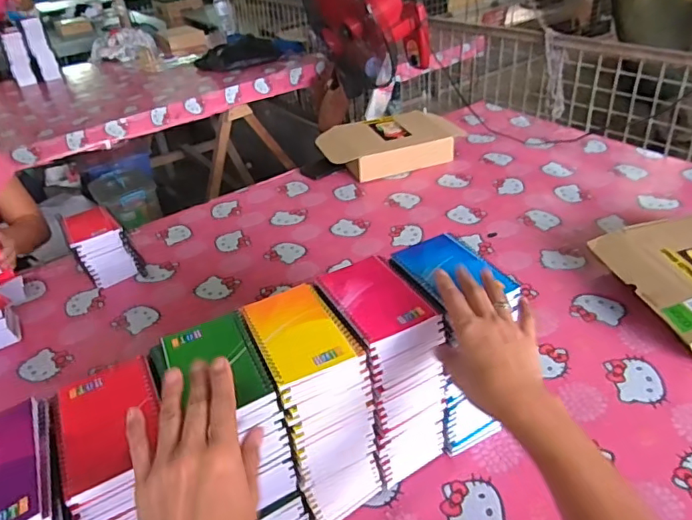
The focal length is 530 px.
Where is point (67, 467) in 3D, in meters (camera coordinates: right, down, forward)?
(-0.228, 0.169, 0.446)

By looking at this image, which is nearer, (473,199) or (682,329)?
(682,329)

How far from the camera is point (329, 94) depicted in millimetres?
2367

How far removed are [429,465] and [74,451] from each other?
43.1 cm

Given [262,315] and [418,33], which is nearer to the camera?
[262,315]

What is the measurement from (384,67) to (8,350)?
1661 mm

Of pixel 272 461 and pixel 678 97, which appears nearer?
pixel 272 461

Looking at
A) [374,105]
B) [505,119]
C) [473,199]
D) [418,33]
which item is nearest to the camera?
[473,199]

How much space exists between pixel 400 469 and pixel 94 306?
2.335 feet

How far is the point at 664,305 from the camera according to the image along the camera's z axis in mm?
818

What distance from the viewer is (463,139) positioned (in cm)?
153.8

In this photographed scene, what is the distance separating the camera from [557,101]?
160.8 centimetres

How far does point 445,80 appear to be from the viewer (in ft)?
6.457

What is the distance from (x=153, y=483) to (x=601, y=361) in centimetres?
68.3

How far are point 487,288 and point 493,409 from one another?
0.451 ft

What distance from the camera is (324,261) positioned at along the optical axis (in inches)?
43.70

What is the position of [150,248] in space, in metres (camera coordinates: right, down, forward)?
(-0.448, -0.028, 1.218)

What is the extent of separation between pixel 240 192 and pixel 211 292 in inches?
17.26

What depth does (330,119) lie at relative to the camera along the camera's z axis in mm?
2414

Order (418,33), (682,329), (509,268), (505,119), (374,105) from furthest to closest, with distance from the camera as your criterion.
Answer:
(374,105) → (418,33) → (505,119) → (509,268) → (682,329)

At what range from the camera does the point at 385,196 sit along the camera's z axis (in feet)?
4.331

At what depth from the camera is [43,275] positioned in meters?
1.196

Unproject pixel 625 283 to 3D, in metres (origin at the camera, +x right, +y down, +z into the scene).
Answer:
(0.462, 0.037, 0.886)
